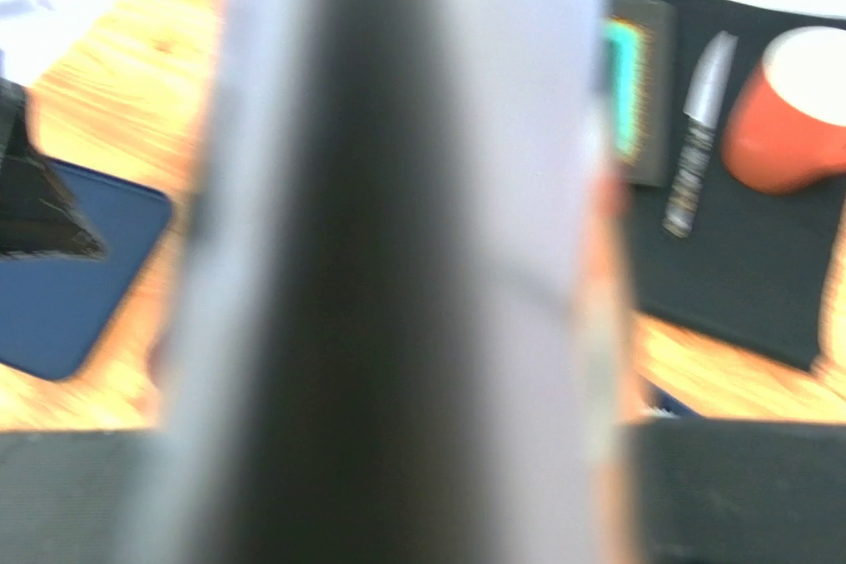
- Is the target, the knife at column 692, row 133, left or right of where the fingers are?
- It's right for the knife at column 692, row 133.
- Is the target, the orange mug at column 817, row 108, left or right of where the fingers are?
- It's right for the orange mug at column 817, row 108.
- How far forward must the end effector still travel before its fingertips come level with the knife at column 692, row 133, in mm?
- 312 mm more.
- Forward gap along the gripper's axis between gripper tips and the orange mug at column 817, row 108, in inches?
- About 9.2 in.
